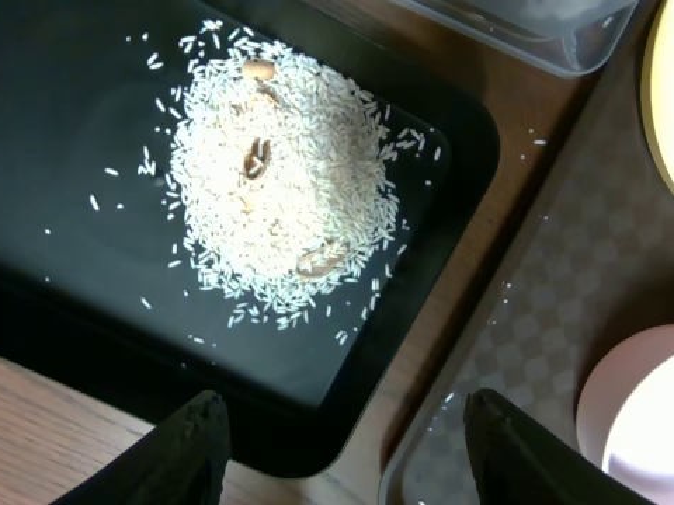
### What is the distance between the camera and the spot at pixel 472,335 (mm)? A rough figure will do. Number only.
236

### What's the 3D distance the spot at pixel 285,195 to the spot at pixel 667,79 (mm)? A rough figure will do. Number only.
193

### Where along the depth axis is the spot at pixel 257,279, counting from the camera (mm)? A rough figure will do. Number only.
229

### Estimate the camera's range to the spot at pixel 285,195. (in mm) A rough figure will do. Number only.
216

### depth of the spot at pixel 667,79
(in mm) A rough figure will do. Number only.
216

